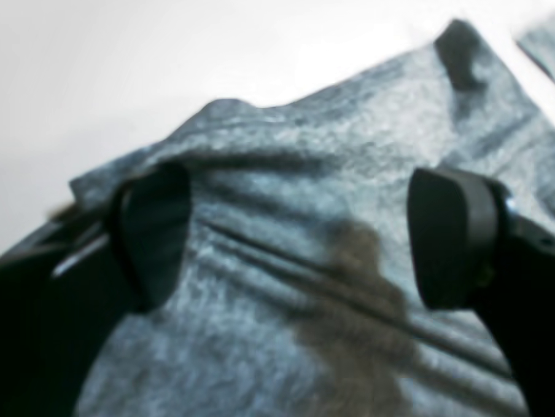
**Question:** Report the depth value at the surface at (457,241). (Unit: centimeters) A rough figure will do. Return JSON.
**Answer:** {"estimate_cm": 7}

**Question:** Camera-to-surface at (481,248) range, in centimeters? A rough figure will do. Return JSON.
**Answer:** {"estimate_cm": 7}

**Question:** Quick one: depth of the surface at (99,245), in centimeters? A rough figure will do. Return JSON.
**Answer:** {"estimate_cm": 7}

**Question:** Please determine how far apart the surface at (99,245) and the surface at (481,248) are. (Unit: centimeters) A rough figure will do. Return JSON.
**Answer:** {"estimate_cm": 8}

**Question:** Could you check if the surface at (495,278) is closer to the camera than 4 cm? Return JSON.
**Answer:** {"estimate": false}

**Question:** What distance separates the surface at (544,270) from the camera, in centimeters? A rough figure will do. Return JSON.
**Answer:** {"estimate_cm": 6}

